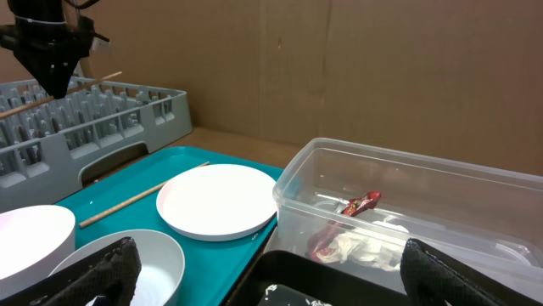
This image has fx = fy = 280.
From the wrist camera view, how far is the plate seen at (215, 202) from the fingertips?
The plate seen at (215, 202) is 341 millimetres away.

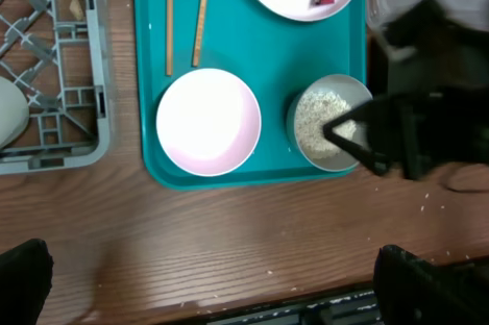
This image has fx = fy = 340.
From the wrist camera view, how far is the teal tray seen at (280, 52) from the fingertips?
The teal tray seen at (280, 52) is 388 millimetres away.

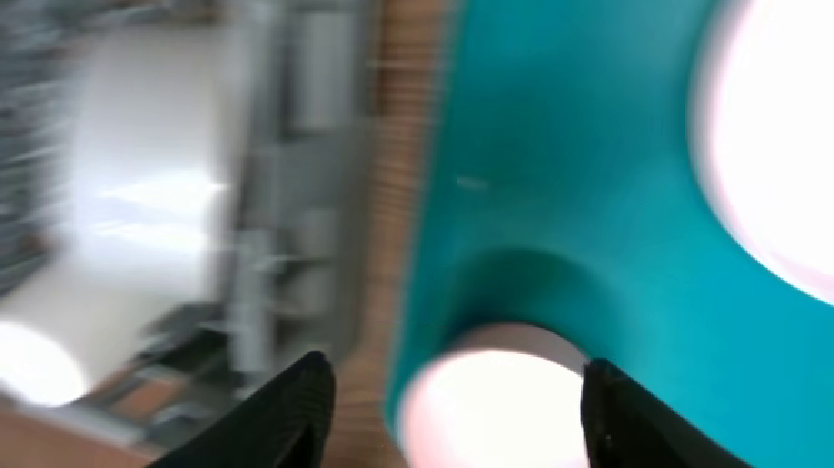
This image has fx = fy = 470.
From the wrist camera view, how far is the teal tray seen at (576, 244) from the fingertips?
The teal tray seen at (576, 244) is 165 millimetres away.

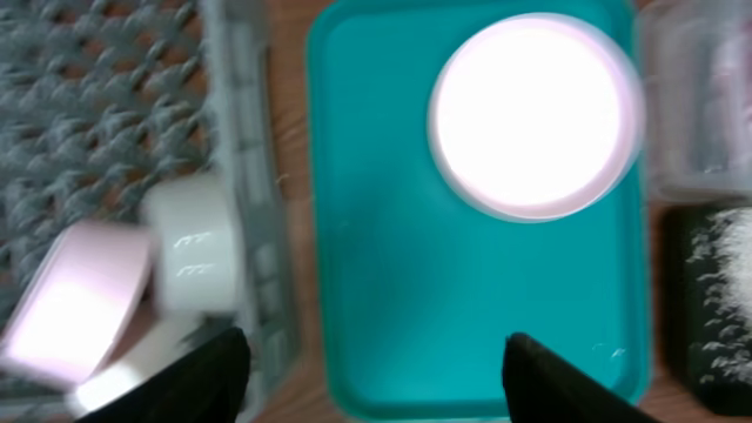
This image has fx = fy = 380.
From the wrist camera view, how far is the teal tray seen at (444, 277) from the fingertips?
The teal tray seen at (444, 277) is 288 millimetres away.

